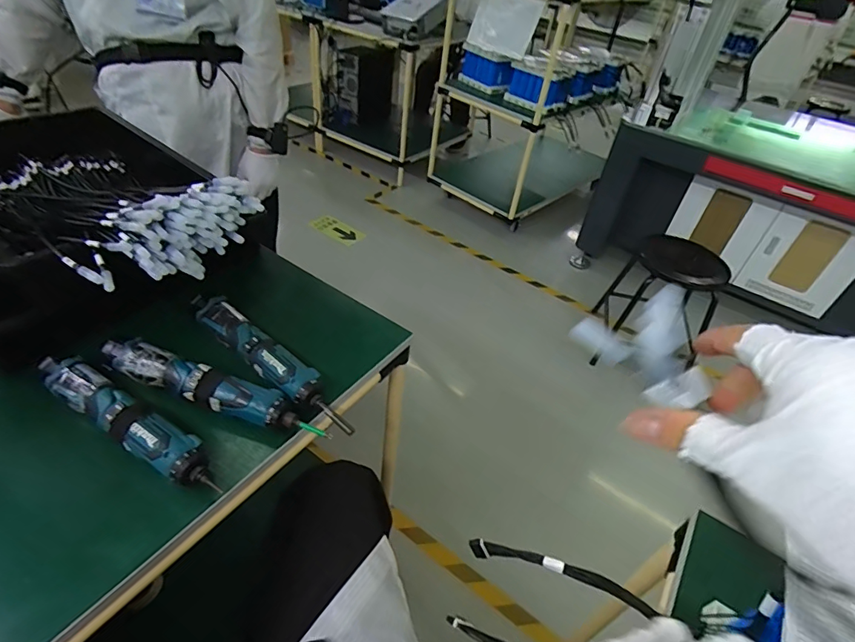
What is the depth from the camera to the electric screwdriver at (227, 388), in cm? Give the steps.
Opposite edges: (100, 350), (327, 434)
Physical span across the view ~ 29.2 cm
Span in pixels = sqrt((327 - 100)**2 + (434 - 350)**2) = 242 px
Focal length ~ 460 px
Depth = focal length * physical span / span in pixels = 460 * 29.2 / 242 = 55.5 cm
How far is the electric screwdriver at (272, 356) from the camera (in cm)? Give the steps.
Opposite edges: (191, 301), (355, 430)
Physical span across the view ~ 27.5 cm
Span in pixels = sqrt((355 - 191)**2 + (430 - 301)**2) = 209 px
Depth = focal length * physical span / span in pixels = 460 * 27.5 / 209 = 60.5 cm
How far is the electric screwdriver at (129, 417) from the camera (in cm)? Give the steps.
Opposite edges: (38, 365), (221, 490)
Physical span across the view ~ 24.3 cm
Span in pixels = sqrt((221 - 38)**2 + (490 - 365)**2) = 222 px
Depth = focal length * physical span / span in pixels = 460 * 24.3 / 222 = 50.4 cm
